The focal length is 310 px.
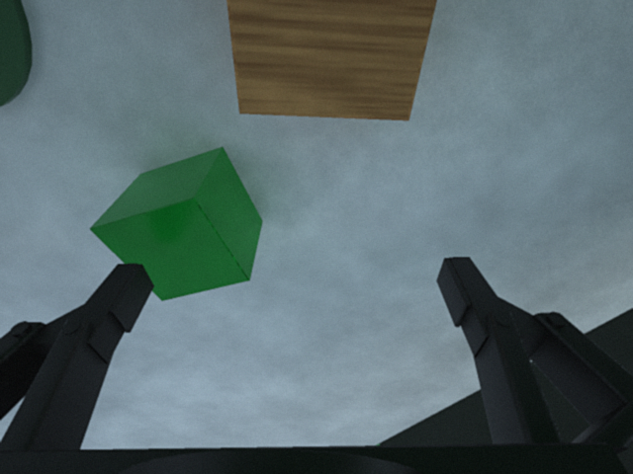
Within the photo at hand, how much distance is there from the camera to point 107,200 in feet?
0.541

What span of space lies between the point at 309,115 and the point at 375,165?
60mm

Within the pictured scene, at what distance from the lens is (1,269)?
0.197 metres

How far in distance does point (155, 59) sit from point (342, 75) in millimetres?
81

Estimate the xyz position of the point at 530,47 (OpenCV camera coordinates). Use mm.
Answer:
(85, -75, 122)

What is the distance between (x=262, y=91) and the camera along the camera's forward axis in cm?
9.8

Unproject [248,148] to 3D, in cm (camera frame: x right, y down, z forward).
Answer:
(-3.3, -4.3, 14.7)

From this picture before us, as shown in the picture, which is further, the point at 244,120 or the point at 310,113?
the point at 244,120

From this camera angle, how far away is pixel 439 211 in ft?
0.562

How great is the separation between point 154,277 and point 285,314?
0.113m

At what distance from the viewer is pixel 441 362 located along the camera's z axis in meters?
0.277

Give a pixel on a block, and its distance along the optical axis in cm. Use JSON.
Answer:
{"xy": [328, 56], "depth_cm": 9.2}

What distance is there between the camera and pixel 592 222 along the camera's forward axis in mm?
177

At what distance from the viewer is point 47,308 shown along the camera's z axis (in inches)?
8.76

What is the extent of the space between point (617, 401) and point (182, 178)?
0.155 meters

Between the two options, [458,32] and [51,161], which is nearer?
[458,32]

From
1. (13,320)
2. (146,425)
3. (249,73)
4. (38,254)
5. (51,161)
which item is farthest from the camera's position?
(146,425)

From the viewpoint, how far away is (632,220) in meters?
0.176
